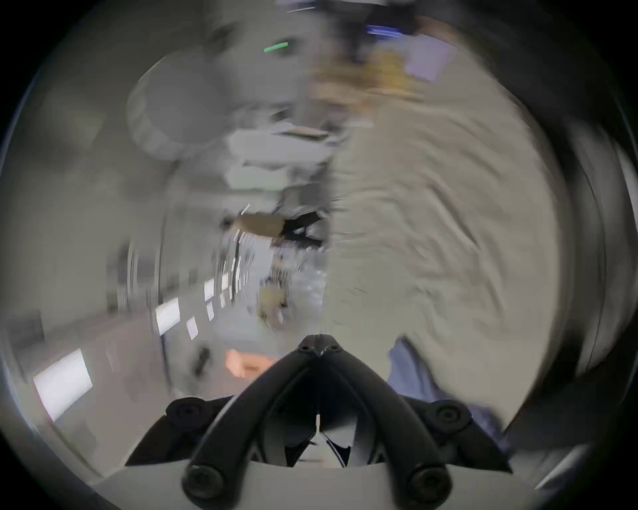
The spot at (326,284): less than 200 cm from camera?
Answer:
yep
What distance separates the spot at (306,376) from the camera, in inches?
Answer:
roughly 3.1 in
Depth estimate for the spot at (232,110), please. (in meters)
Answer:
roughly 1.076 m
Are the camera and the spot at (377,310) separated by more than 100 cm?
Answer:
nope
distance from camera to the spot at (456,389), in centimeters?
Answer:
roughly 22.9 cm
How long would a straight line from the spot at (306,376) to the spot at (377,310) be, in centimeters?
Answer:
roughly 53.8 cm
